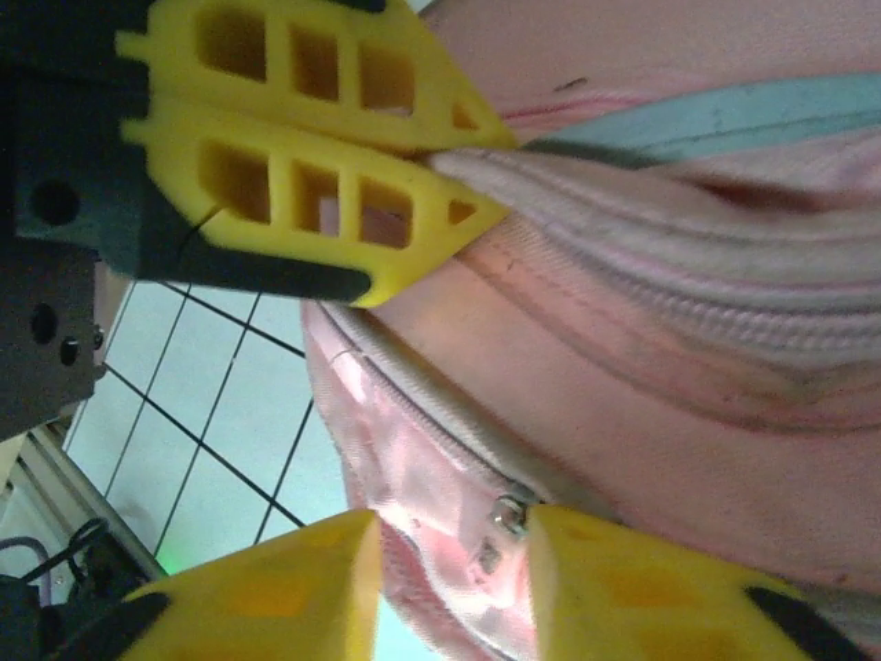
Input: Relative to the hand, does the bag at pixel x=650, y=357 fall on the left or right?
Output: right
